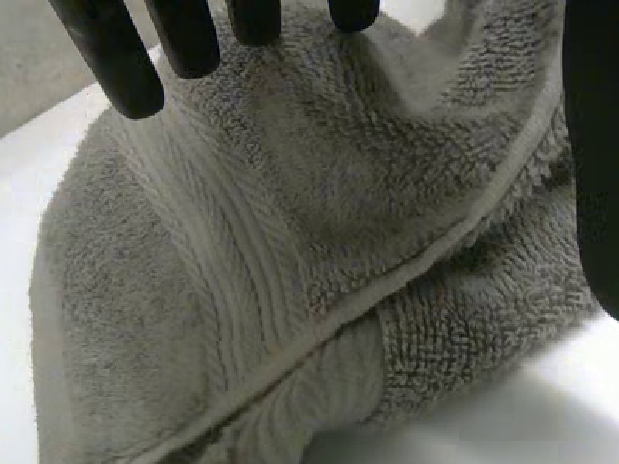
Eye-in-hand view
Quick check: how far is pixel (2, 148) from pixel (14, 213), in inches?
5.6

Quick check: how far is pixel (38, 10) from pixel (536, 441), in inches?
23.8

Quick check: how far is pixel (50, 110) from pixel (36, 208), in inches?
7.4

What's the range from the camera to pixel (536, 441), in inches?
9.6

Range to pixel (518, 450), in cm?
24.4

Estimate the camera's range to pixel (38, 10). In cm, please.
62.1

